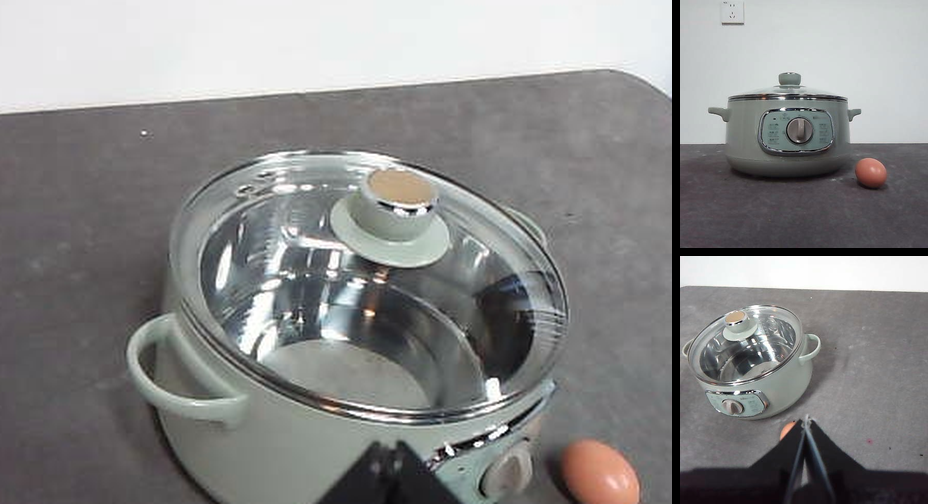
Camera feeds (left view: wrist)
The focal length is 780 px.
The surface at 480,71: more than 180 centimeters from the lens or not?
Nope
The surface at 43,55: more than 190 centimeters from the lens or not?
Nope
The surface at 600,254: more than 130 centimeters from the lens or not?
Nope
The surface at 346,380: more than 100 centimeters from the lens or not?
Nope
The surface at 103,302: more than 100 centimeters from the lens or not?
Nope
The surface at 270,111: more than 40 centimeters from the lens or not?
Yep
